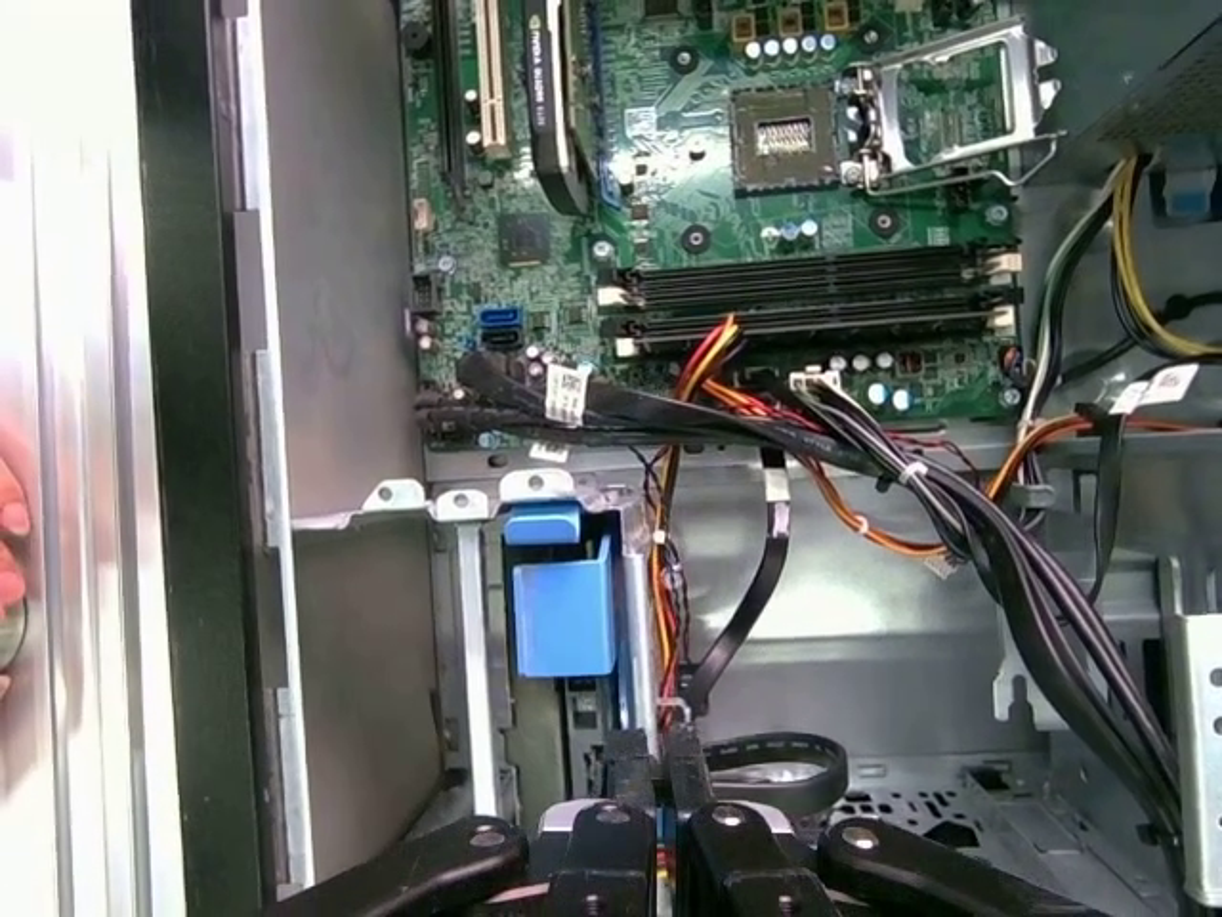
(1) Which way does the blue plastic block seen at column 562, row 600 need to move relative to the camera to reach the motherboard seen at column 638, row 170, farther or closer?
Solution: farther
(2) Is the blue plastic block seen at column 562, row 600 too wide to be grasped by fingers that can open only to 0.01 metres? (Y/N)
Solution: Y
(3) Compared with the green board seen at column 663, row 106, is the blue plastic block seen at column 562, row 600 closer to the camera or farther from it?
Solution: closer
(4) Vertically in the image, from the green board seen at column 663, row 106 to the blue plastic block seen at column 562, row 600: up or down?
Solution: down
